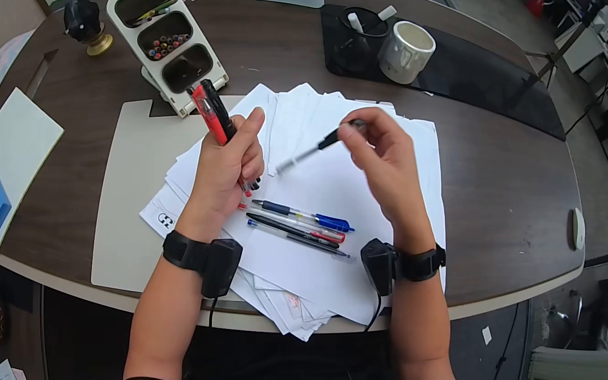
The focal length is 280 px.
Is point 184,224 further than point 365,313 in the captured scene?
No

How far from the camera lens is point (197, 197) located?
0.281m

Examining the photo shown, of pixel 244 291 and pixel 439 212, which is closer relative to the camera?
pixel 244 291

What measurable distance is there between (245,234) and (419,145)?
0.303 metres

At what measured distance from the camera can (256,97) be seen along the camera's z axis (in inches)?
16.65

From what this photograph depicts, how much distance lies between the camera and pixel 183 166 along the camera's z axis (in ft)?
1.244

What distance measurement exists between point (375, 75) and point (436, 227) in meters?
0.301

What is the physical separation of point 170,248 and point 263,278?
0.408 ft

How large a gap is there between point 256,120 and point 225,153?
4.6 centimetres

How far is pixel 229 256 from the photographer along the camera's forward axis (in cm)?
27.9

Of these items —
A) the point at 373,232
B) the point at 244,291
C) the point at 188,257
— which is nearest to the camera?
the point at 188,257

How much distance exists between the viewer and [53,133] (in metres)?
0.366

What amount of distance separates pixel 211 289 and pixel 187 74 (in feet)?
1.136

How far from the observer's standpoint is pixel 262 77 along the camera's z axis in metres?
0.459

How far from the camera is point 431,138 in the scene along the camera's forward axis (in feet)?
1.431

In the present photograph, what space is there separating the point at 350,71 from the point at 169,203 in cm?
39.1

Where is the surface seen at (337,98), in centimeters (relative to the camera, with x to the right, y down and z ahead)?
(5.7, -15.0, 44.1)

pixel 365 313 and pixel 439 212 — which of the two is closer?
pixel 365 313

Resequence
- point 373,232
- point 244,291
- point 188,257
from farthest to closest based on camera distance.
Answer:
point 373,232 → point 244,291 → point 188,257

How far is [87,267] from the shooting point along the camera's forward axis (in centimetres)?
31.1

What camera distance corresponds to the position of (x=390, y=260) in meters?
0.292

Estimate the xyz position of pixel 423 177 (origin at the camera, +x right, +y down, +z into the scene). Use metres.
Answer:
(0.191, -0.020, 0.416)

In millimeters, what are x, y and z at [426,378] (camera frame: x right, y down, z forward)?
(174, 246, 285)
